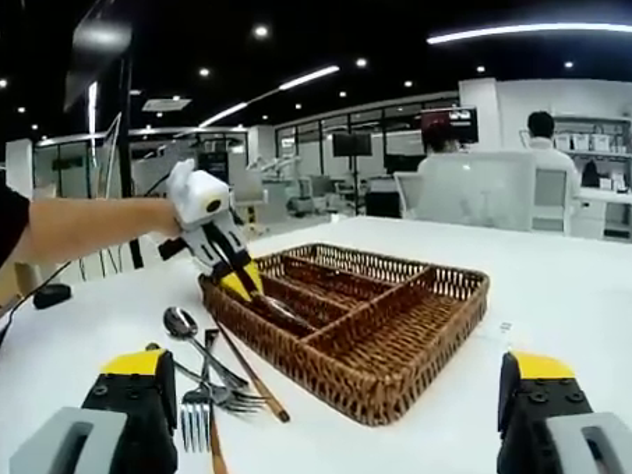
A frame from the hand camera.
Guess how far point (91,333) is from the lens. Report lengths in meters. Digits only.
0.329
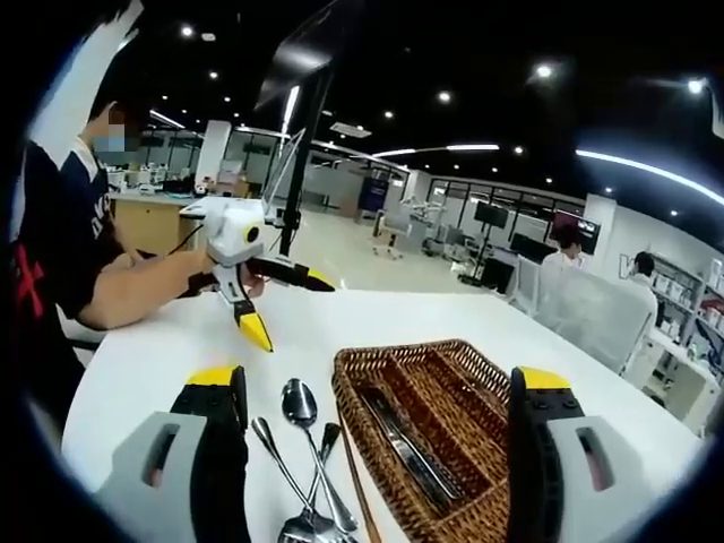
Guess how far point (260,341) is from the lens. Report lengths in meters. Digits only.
0.221
